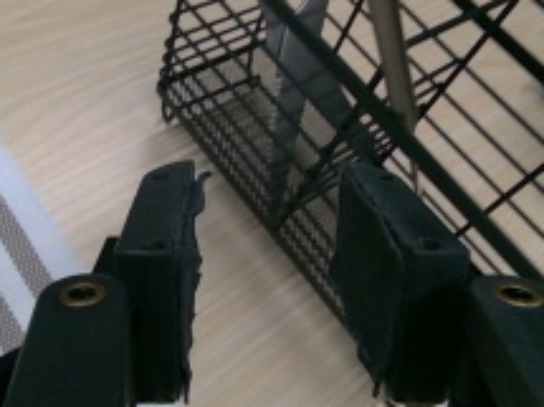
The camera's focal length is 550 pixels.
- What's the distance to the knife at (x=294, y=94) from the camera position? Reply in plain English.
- 0.248 m, roughly.
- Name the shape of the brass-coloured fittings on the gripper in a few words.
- Round, like small rings
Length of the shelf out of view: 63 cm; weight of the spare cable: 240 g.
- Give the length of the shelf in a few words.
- 63 cm
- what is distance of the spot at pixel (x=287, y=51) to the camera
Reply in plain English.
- Close to 0.238 m.
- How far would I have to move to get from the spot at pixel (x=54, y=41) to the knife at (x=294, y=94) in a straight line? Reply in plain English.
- Best guess: 0.163 m.
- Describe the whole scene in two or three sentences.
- A dark gripper with two facing jaws reaches over a pale wood-grain surface. Beyond it is a black wire basket holding a serrated metal blade and another slim, rod-like item. Part of a white and grey-brown striped material shows at the left edge.
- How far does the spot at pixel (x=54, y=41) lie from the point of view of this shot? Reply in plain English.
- Around 0.315 m.
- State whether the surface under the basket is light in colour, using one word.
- Yes
